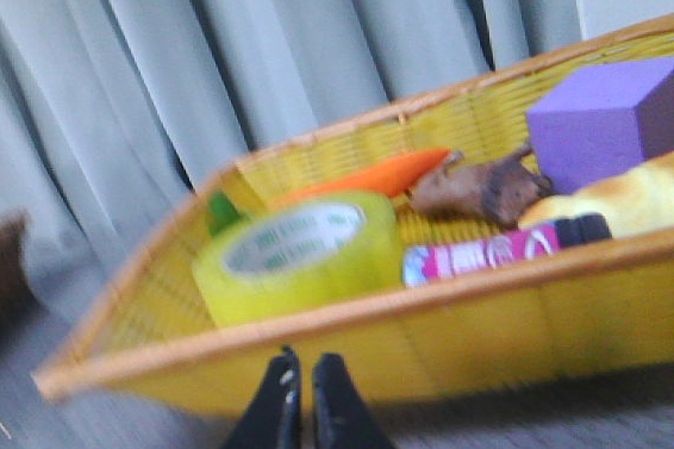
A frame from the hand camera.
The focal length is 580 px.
Question: Moving the purple block at 606,119 away from the photo's centre by pulling: which side is the puller on, right or left?
(A) left
(B) right
Answer: (B)

Question: If the image were mirrored left-to-right, which side would the purple block at 606,119 be on relative to the tape, right or left?
(A) left
(B) right
Answer: (A)

